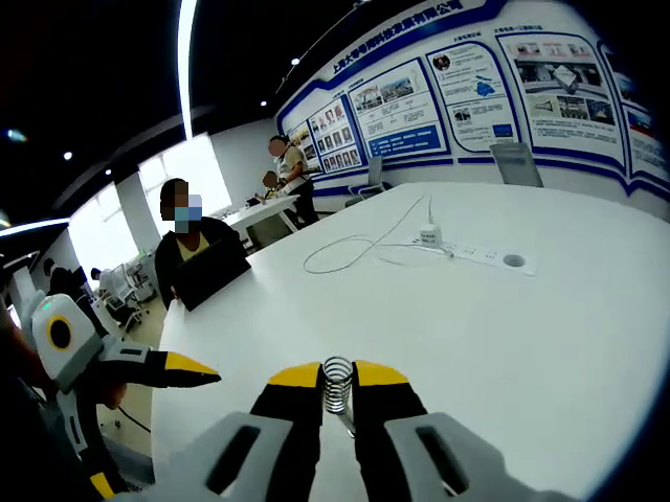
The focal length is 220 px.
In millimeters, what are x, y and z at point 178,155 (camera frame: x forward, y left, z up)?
(3294, 3321, 2150)

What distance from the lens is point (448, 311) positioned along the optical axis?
0.25m

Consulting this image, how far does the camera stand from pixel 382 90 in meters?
1.92

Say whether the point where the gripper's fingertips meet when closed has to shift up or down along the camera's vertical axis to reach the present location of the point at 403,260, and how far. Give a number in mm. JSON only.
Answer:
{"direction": "up", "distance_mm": 58}

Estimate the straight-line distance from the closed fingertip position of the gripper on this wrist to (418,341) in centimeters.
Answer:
13.3

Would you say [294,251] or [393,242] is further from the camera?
[294,251]

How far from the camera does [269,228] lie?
9.445ft

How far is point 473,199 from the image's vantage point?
58.3 cm

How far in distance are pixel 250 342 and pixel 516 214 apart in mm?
629

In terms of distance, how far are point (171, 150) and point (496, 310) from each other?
17.219ft

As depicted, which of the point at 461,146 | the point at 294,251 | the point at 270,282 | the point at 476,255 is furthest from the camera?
the point at 461,146

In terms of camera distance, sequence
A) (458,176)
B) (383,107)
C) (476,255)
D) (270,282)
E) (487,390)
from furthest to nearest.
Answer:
(383,107)
(458,176)
(270,282)
(476,255)
(487,390)

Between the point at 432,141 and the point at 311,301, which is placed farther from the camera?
the point at 432,141

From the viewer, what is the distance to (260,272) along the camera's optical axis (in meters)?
0.55

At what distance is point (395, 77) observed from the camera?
170.0 cm

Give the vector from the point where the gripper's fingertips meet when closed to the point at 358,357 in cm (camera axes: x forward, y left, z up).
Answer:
(10.6, -1.8, -4.9)

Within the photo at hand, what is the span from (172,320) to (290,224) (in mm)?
1824

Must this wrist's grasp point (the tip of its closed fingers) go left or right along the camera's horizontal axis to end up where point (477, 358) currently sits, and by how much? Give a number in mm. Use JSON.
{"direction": "right", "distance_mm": 135}

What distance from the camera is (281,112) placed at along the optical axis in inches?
149.64

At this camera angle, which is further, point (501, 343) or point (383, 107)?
point (383, 107)

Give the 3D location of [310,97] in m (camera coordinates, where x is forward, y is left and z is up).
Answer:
(2.880, 0.464, 2.636)

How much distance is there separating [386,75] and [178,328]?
270.9 centimetres

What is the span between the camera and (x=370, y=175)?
2625 millimetres

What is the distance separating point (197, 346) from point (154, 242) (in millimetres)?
4732

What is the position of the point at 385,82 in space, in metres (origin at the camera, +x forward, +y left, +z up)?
(1.812, -0.517, 1.953)

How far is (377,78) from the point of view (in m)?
1.86

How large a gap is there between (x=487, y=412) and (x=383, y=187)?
2630 mm
